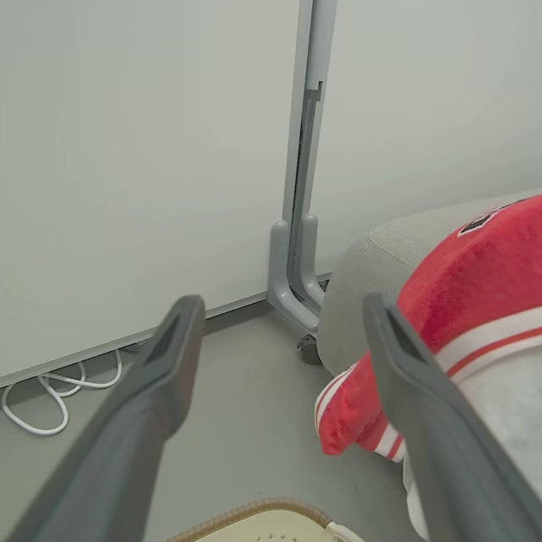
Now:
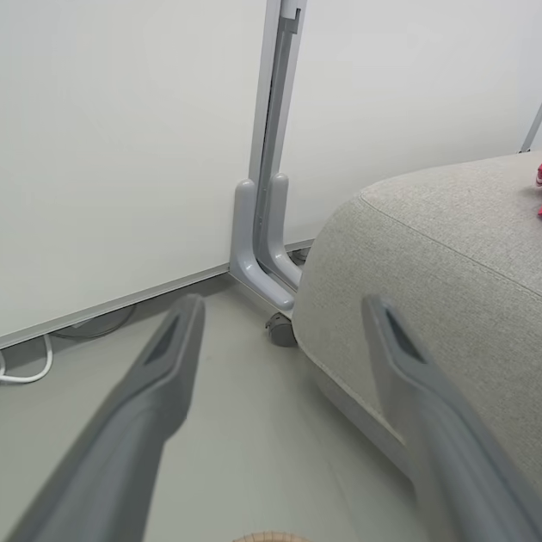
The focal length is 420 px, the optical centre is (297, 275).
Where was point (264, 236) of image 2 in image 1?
[297, 268]
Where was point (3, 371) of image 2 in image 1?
[84, 378]
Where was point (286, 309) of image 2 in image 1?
[314, 331]
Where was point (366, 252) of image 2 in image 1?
[369, 283]
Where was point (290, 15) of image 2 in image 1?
[313, 86]
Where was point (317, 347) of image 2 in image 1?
[335, 362]
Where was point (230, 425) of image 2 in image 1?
[263, 429]
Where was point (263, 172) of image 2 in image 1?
[295, 214]
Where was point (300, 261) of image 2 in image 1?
[325, 289]
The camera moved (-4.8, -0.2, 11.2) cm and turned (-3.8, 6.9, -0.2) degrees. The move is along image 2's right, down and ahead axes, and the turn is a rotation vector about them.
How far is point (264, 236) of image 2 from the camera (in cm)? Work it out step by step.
In image 1: (297, 268)
Lens distortion: small
Without the rotation = (297, 268) rotated by (3.8, -6.9, 0.2) degrees = (246, 240)
Parallax in x = 246 - 264 = -18 px
Pixels from centre = 246 - 297 = -51 px
Depth = (focal length * move right - pixels from centre * move ahead) / parallax = (420 * (-4.8) - (-51) * 11.2) / (-18) = (-2016 - (-571.2)) / (-18) = -1444.8 / (-18) = 80.3 cm
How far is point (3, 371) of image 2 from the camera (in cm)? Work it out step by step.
In image 1: (84, 378)
Lens distortion: too large to triangulate
Depth: about 59.7 cm
